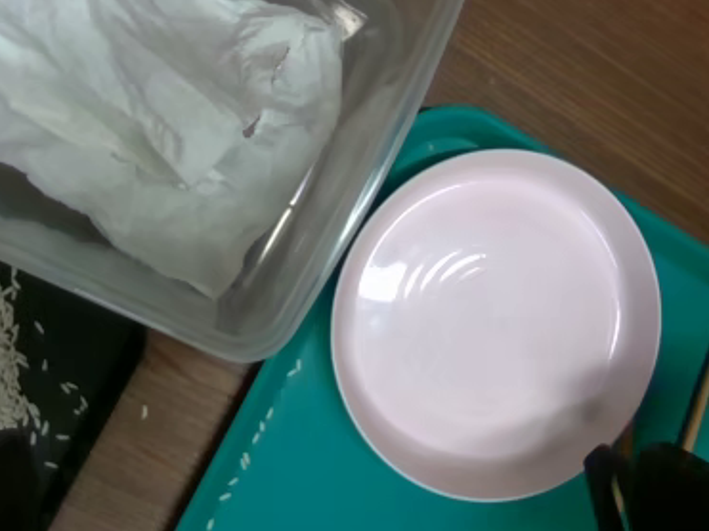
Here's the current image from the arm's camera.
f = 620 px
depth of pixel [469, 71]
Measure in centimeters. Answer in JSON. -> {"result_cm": 34.1}
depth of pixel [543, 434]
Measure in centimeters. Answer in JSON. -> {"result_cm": 36.1}
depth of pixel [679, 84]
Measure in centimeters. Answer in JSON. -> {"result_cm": 37.2}
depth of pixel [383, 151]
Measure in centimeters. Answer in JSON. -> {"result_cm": 22.9}
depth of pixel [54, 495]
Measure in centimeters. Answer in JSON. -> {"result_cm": 30.6}
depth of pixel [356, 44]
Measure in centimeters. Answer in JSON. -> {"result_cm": 31.7}
